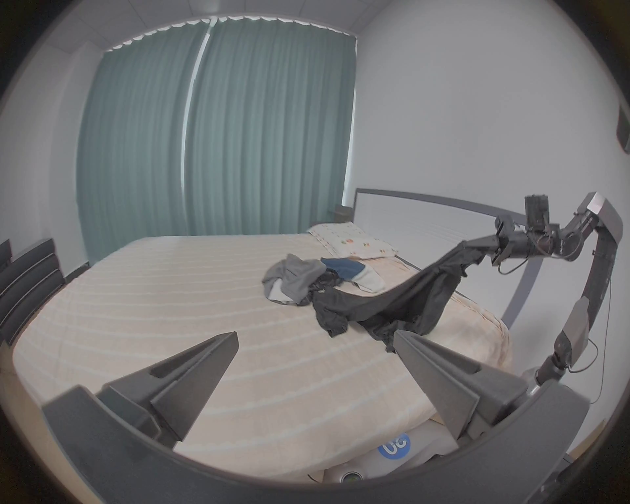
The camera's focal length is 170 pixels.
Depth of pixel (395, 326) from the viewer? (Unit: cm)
Pixel (395, 326) sits about 42.0 cm away.

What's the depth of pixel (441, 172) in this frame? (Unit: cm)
I'd estimate 72.7 cm.

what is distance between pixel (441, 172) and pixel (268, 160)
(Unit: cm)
Close to 145.8 cm.

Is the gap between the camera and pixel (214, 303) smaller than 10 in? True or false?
False.

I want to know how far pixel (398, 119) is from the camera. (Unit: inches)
Somewhere near 37.9 in.

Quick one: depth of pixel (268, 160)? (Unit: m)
Close to 1.526 m.

